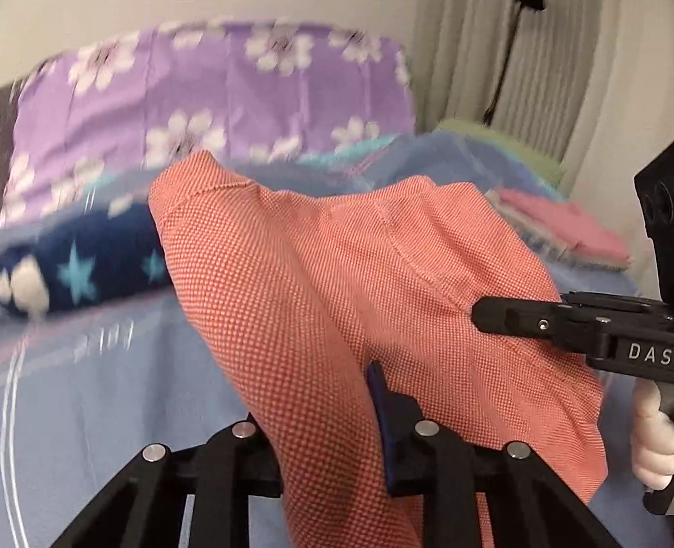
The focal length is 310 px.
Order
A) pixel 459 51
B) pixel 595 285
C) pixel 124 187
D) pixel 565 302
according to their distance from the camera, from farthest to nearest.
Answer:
1. pixel 459 51
2. pixel 124 187
3. pixel 595 285
4. pixel 565 302

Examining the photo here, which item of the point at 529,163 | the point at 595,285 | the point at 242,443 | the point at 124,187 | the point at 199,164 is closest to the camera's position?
the point at 242,443

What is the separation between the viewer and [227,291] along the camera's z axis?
0.085 meters

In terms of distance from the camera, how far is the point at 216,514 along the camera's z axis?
0.139 ft

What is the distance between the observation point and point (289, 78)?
0.852m

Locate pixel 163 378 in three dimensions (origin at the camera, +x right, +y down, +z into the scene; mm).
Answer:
(-124, 72, 184)

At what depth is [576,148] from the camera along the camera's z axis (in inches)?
30.24

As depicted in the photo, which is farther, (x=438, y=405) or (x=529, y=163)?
(x=529, y=163)

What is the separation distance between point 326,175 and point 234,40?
1.994ft

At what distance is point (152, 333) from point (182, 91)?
820 mm

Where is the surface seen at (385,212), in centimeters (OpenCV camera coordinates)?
(2.7, -3.4, 16.6)

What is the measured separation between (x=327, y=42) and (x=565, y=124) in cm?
90.9

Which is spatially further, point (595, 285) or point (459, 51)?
point (459, 51)

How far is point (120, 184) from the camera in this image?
0.495 meters

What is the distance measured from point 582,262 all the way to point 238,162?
2.228 ft

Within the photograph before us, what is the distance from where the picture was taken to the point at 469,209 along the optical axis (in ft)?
0.515

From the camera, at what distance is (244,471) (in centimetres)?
6.1

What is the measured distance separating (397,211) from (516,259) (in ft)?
0.230

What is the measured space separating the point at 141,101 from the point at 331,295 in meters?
0.912

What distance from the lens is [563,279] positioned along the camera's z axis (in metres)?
0.327

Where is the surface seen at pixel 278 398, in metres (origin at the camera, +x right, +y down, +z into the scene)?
(-0.015, 0.032, 0.073)

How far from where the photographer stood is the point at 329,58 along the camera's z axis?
90.3 centimetres

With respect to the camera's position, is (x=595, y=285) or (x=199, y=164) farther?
(x=595, y=285)
